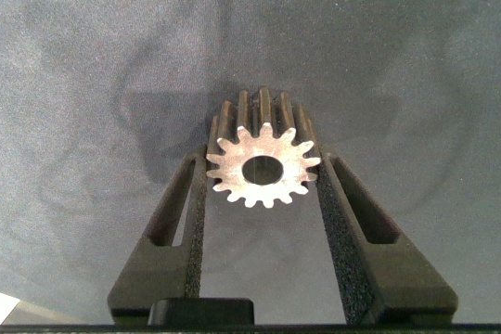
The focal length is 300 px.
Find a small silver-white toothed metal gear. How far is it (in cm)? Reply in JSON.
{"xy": [263, 153], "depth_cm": 10.8}
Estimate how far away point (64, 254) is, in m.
0.210
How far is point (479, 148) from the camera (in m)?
0.134
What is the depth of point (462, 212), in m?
0.162
